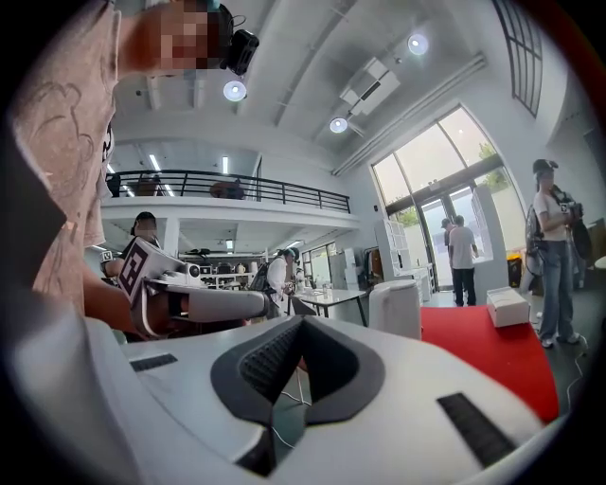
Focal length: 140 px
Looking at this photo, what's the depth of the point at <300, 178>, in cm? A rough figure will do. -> 385
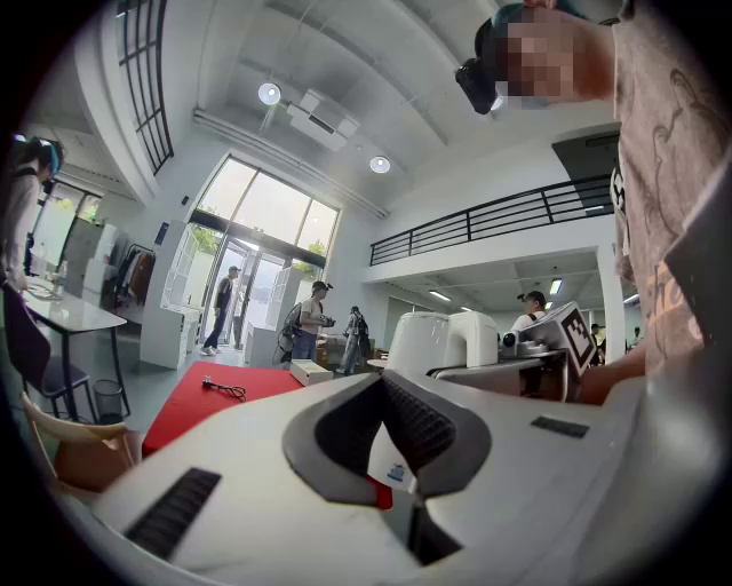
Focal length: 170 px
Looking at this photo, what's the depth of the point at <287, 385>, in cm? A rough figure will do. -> 71
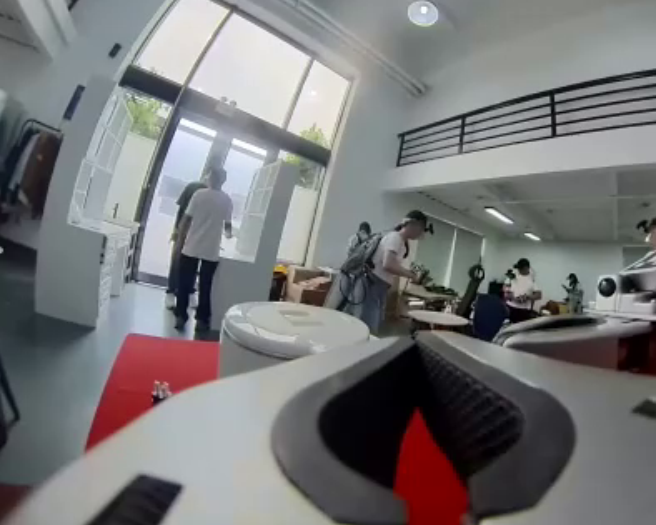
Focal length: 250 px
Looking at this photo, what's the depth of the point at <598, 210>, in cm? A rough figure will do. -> 239
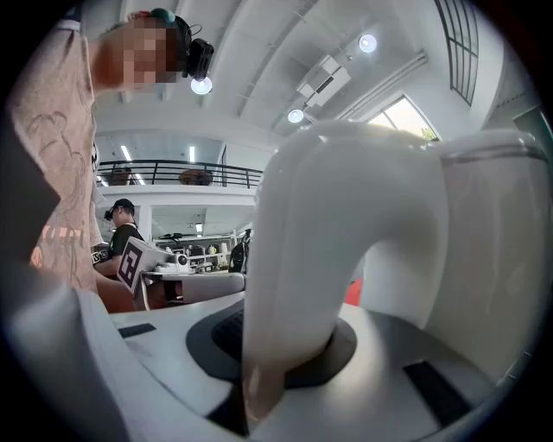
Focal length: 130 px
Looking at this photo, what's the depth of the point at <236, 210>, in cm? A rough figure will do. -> 331
